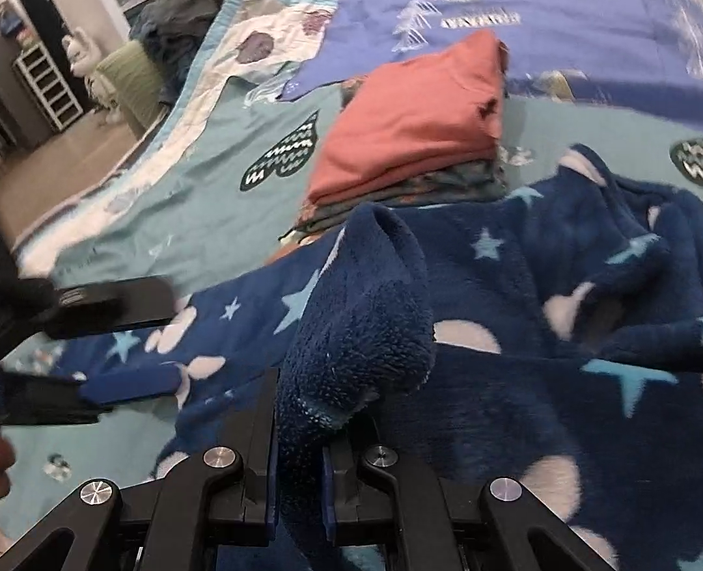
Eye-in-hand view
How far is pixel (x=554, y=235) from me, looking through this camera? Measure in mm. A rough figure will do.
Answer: approx. 230 mm
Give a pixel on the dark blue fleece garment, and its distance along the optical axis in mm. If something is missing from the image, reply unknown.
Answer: (x=590, y=354), 183 mm
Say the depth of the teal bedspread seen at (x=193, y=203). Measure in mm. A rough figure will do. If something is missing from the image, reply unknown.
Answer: approx. 611 mm
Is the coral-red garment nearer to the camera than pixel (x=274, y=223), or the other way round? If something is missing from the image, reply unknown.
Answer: the coral-red garment
